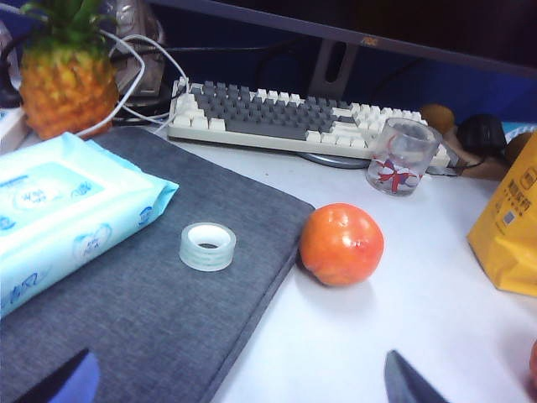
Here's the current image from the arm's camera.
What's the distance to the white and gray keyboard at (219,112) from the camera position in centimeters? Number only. 56.1
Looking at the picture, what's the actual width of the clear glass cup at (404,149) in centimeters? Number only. 8.1
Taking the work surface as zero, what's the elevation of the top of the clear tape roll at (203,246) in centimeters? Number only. 4.4
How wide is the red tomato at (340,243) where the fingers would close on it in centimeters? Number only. 7.3
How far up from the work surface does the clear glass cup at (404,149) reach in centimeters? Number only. 8.9
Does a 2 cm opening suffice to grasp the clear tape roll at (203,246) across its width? No
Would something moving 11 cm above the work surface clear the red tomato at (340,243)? Yes
